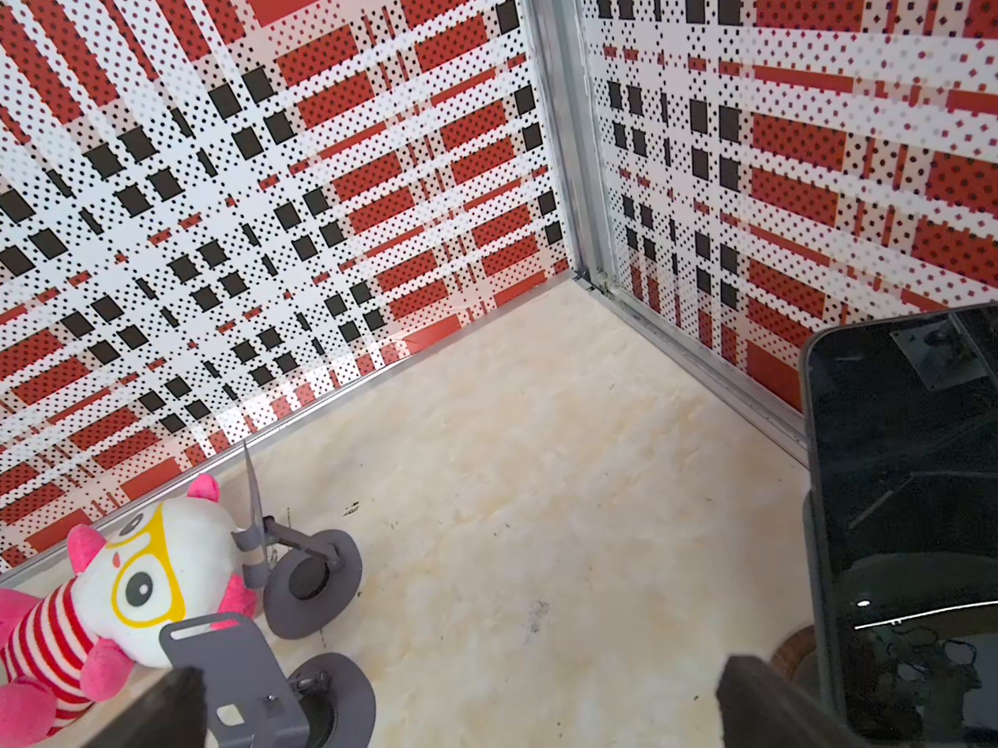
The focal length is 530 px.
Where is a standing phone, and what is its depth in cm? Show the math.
Position in the image: (935, 531)
Edge pixels: (916, 316), (951, 741)
Size in the image = √((951 - 916)² + (741 - 316)²) = 426 px
Physical size ≈ 14.4 cm
Distance = focal length · physical size / size in the image = 530 · 14.4 / 426 = 17.9 cm
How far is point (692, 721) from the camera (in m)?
0.277
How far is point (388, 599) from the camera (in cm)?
38.6
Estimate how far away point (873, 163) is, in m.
0.286
